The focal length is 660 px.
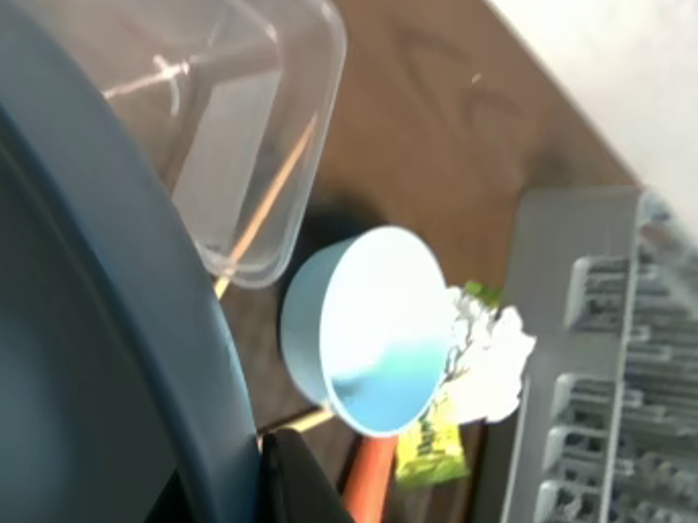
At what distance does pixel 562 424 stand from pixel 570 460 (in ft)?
0.09

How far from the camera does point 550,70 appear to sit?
0.67m

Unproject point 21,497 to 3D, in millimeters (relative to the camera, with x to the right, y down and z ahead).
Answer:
(-66, 48, 127)

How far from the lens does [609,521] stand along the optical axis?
699 millimetres

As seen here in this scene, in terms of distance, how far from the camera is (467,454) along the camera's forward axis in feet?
1.78

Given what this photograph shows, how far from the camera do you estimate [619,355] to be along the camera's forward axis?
20.40 inches

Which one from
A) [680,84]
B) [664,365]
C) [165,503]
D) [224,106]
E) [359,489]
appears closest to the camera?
[165,503]

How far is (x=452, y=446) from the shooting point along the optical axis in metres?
0.49

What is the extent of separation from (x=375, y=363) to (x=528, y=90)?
0.34m

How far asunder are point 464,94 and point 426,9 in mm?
78

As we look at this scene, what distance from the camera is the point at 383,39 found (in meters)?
0.48

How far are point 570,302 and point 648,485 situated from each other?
282 mm

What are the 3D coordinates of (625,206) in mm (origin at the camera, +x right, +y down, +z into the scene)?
(216, -45, 560)

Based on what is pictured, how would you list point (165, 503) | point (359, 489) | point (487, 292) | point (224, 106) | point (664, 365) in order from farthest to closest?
point (664, 365) > point (487, 292) > point (359, 489) > point (224, 106) > point (165, 503)

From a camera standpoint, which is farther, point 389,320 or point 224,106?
point 389,320

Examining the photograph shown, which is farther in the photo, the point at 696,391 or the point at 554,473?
the point at 696,391

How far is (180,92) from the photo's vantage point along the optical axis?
0.34m

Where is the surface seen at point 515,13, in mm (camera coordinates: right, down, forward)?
(144, -218, 595)

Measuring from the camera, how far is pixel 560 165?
685mm

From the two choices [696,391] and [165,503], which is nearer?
[165,503]

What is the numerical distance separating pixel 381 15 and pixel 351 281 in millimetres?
198

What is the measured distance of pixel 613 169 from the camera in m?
0.78

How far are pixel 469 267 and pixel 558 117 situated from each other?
0.738ft
